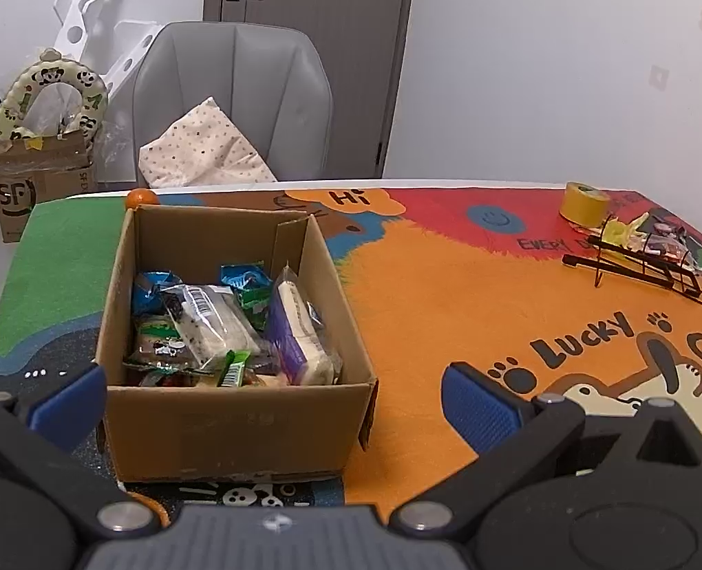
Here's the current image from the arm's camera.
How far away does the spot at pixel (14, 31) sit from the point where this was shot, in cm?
147.1
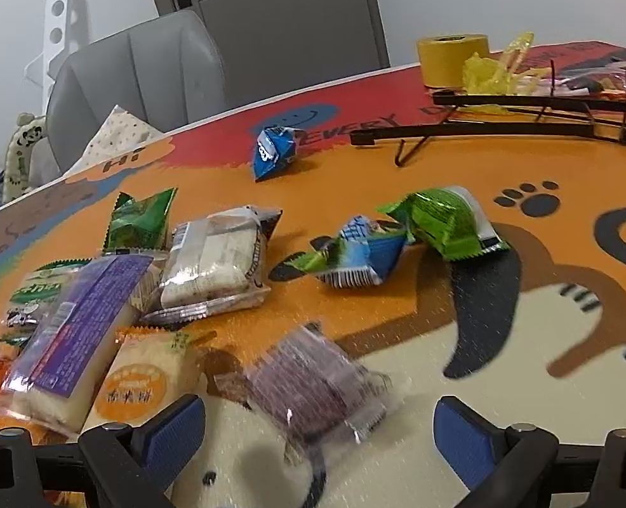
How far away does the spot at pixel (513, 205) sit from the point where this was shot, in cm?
26.5
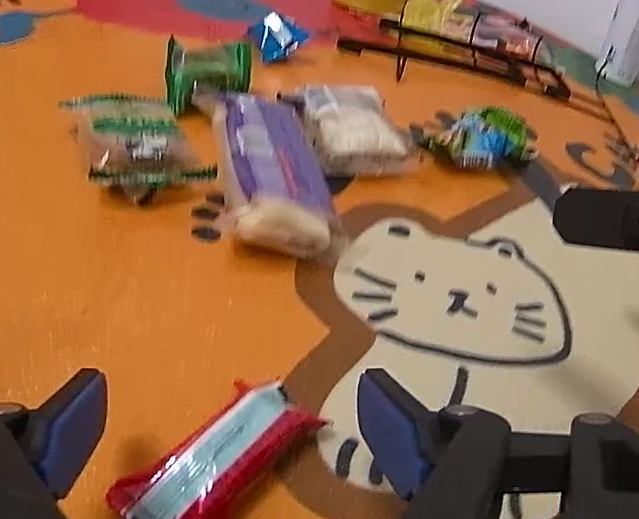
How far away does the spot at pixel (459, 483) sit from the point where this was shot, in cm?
8.1
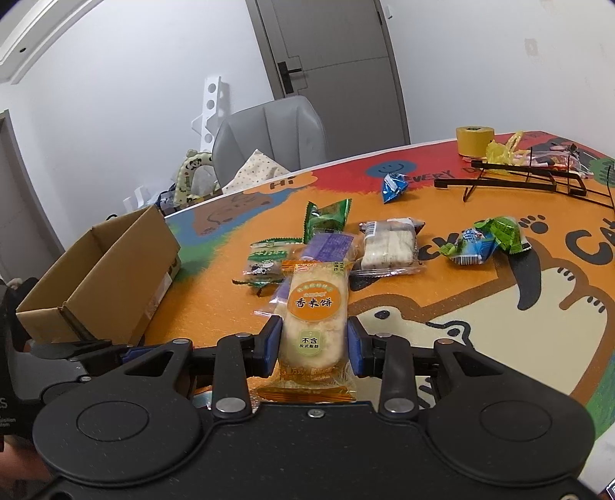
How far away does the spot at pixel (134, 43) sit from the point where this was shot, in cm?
136.2
